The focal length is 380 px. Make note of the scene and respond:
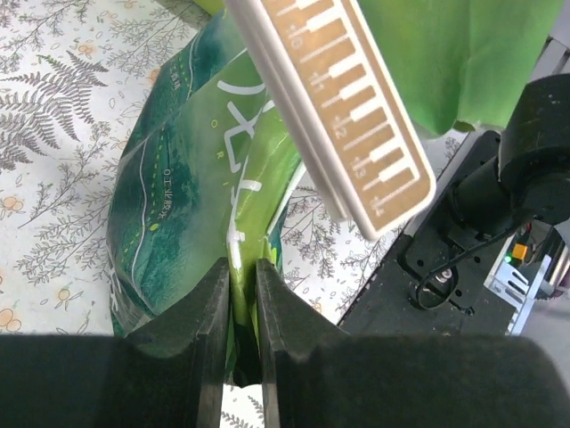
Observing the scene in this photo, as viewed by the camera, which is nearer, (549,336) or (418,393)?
(418,393)

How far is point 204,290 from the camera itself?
0.11 meters

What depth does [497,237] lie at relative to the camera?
35.8 cm

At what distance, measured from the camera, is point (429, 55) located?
0.15m

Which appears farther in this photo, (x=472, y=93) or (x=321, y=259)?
(x=321, y=259)

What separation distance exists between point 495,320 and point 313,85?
1.129ft

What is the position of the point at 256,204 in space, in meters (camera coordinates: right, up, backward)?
(-0.011, 0.003, -0.139)

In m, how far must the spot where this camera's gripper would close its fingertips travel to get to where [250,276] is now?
0.01

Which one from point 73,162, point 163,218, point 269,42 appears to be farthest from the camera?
point 73,162

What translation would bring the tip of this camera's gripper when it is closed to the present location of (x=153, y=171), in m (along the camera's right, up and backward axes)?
(-0.049, 0.041, -0.037)

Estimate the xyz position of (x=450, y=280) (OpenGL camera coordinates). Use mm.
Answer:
(144, -58, -348)

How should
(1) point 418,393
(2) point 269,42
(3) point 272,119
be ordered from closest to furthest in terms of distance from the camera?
1. (1) point 418,393
2. (2) point 269,42
3. (3) point 272,119

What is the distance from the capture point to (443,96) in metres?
0.16

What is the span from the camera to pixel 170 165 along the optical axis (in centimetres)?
18.0

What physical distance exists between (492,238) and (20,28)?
50.1 centimetres

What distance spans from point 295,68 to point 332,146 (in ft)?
0.05

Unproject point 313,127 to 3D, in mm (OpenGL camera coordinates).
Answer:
(5, 16, -73)

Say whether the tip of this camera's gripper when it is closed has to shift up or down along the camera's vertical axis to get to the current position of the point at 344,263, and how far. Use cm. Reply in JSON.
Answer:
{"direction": "down", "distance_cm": 2.3}

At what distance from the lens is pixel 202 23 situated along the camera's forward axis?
418 mm

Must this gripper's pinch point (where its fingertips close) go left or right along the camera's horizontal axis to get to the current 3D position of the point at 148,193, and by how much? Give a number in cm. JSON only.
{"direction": "left", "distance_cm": 5.2}

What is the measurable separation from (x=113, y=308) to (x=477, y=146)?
0.39 meters

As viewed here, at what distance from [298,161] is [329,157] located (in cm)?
7.2

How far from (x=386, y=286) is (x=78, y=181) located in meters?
0.28

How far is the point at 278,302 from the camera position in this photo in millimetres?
99

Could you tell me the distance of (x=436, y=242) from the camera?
1.184ft

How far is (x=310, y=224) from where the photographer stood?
1.142 ft

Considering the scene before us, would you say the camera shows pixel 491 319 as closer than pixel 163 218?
No
